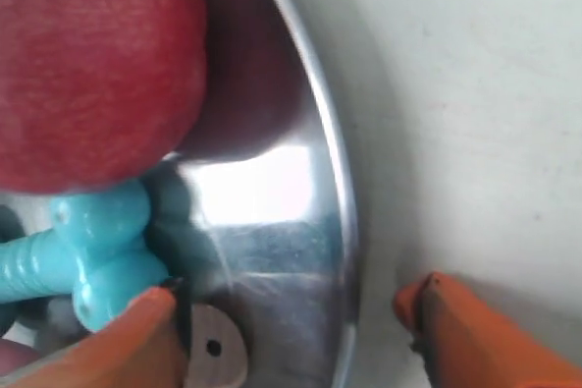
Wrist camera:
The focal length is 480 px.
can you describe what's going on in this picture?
a close-up shows part of a shiny dish on a pale surface, holding a round red object, a teal bone-shaped item and a tan piece with a dark dot. two orange gripper tips poke in from the bottom, one over the dish and one outside it.
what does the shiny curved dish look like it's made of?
it looks like it's made of polished metal.
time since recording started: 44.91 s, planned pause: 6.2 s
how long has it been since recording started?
44.91 s
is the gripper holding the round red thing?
no, it isn't
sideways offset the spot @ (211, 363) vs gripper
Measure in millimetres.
left by 26
